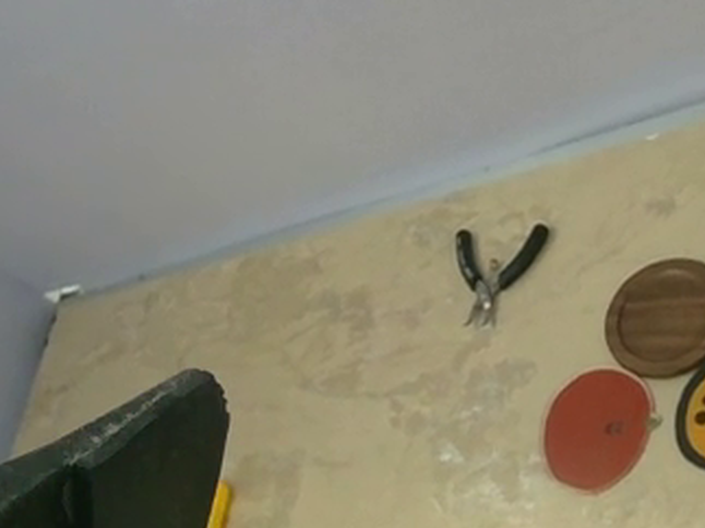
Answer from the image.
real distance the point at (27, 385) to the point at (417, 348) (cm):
54.9
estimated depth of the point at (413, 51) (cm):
72.7
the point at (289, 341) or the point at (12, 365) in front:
point at (289, 341)
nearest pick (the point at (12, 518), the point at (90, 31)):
point at (12, 518)
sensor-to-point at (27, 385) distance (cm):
111.5
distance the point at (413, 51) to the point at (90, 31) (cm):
25.1
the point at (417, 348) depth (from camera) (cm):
75.4
